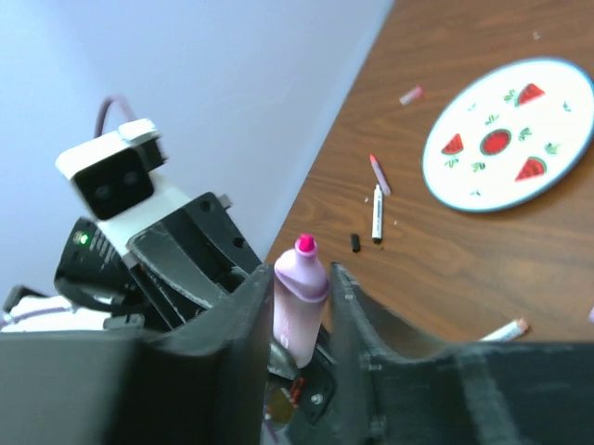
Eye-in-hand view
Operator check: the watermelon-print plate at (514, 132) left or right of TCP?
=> right
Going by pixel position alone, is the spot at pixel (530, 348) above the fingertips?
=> no
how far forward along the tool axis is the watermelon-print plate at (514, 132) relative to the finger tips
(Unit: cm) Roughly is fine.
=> 29
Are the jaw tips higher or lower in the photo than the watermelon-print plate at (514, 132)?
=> lower
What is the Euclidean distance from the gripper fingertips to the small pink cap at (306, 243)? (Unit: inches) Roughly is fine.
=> 1
